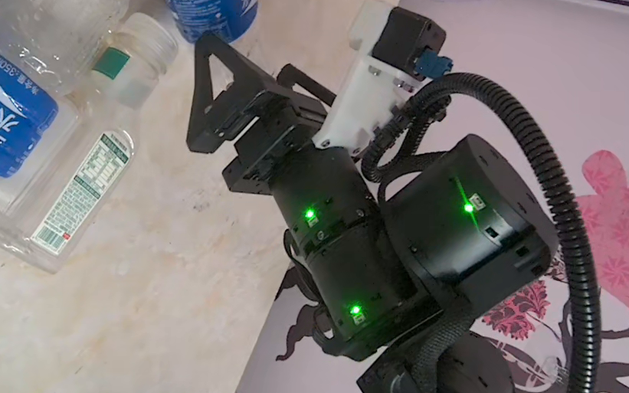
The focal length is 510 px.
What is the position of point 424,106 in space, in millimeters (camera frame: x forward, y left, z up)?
(312, -62, 50)

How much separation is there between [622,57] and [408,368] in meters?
0.590

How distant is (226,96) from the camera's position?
30.2 centimetres

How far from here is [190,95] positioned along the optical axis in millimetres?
433

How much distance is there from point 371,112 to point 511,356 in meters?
0.491

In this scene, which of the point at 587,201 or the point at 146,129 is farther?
the point at 587,201

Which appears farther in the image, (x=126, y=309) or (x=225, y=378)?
(x=225, y=378)

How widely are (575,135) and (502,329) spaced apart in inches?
9.75

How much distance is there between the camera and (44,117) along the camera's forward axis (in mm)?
251

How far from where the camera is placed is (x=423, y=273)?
0.899ft

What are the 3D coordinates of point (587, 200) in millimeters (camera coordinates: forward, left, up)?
(692, -329, -1)

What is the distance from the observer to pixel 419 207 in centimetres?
27.3

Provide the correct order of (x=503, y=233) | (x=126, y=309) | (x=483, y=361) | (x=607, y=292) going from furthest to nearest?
(x=607, y=292), (x=126, y=309), (x=483, y=361), (x=503, y=233)

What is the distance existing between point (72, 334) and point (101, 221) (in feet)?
0.321

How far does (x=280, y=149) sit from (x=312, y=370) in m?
0.549

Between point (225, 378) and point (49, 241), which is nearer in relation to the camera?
point (49, 241)

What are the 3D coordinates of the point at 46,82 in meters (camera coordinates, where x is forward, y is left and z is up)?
(0.245, 0.139, 0.055)

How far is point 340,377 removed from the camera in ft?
2.545

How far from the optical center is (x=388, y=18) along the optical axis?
0.304 meters

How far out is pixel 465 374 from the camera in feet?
0.957

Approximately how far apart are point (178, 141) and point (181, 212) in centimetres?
7.3

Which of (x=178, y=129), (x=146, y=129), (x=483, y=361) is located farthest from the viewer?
(x=178, y=129)

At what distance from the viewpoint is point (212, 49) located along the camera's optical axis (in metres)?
0.331
